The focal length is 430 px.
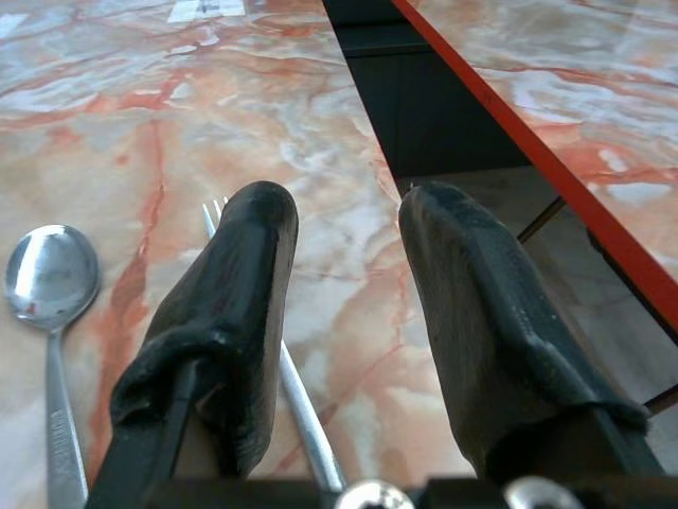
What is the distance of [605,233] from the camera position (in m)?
0.225

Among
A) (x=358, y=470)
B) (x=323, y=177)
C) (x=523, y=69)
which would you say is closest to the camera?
(x=358, y=470)

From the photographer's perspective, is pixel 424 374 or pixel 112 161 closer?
pixel 424 374

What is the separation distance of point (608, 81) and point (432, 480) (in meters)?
0.387

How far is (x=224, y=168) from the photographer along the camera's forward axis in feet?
0.927

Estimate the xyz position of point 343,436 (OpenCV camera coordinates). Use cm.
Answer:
(0.4, 6.7, 15.1)

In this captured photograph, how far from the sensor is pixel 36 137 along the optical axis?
325mm

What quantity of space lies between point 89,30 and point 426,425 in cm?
61.9

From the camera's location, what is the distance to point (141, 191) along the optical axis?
26.6 centimetres

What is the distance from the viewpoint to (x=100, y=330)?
7.42 inches

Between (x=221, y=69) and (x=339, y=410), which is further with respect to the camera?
(x=221, y=69)

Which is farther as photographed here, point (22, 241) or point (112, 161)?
point (112, 161)

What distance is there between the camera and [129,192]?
0.266 metres

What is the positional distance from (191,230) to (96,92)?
24.1 cm

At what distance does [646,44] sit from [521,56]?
128 millimetres

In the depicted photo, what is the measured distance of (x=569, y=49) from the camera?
391 millimetres

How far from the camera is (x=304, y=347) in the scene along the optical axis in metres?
0.178

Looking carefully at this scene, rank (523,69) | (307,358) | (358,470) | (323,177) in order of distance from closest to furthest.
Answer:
(358,470) < (307,358) < (323,177) < (523,69)

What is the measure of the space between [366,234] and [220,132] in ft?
0.521

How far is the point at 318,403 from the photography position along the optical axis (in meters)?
0.160

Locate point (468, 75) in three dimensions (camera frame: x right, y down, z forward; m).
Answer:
(0.119, -0.152, 0.370)

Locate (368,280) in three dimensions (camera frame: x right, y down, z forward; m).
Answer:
(0.016, 0.015, 0.205)

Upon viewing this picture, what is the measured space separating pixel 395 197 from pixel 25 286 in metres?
0.191
